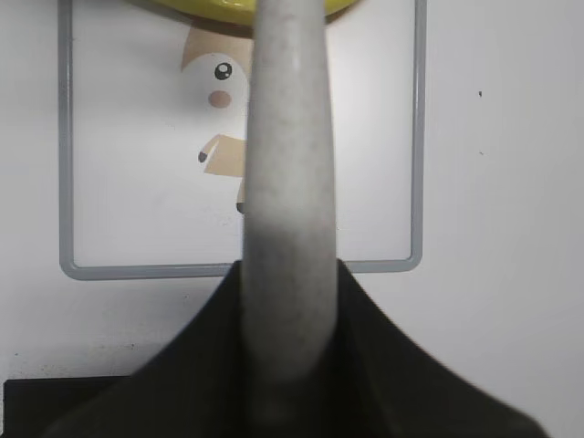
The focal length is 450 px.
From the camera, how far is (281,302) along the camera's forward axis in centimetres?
8.1

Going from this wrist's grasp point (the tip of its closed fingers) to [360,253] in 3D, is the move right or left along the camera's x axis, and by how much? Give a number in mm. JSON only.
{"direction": "right", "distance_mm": 44}

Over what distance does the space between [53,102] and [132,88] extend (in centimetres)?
4.8

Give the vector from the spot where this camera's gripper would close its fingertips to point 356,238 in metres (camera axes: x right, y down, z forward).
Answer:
(0.041, -0.002, 0.165)

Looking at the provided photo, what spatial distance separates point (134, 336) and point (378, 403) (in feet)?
0.82

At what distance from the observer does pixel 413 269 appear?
0.29 meters

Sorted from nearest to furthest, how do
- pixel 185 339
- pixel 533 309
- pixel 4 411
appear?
pixel 185 339, pixel 4 411, pixel 533 309

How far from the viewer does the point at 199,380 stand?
68mm

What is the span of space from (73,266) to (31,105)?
0.326 ft

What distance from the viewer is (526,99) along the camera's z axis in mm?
298

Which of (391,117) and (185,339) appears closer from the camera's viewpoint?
(185,339)

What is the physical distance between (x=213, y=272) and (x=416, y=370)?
8.60 inches

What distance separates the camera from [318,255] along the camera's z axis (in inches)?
3.24

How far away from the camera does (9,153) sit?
26.8 centimetres

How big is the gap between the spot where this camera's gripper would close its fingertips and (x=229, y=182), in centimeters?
16.5

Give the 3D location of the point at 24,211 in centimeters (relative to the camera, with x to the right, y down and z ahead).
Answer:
(-16.1, 0.6, 27.0)

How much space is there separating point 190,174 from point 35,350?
0.14 meters

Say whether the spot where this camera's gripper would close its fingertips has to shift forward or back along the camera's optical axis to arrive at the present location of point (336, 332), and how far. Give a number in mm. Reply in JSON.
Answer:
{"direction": "back", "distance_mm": 33}

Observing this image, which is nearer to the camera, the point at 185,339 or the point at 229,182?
the point at 185,339

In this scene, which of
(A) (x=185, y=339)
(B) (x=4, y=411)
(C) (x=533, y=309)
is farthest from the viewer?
(C) (x=533, y=309)

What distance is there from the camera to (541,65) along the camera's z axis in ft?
0.98

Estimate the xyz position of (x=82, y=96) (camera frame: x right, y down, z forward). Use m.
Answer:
(-0.126, -0.063, 0.268)

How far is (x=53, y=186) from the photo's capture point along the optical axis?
271 millimetres

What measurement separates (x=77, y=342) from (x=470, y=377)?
0.25 metres

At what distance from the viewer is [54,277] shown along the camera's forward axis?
273 millimetres

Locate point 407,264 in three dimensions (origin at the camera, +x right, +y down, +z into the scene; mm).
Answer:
(74, 40, 291)

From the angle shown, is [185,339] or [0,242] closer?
[185,339]
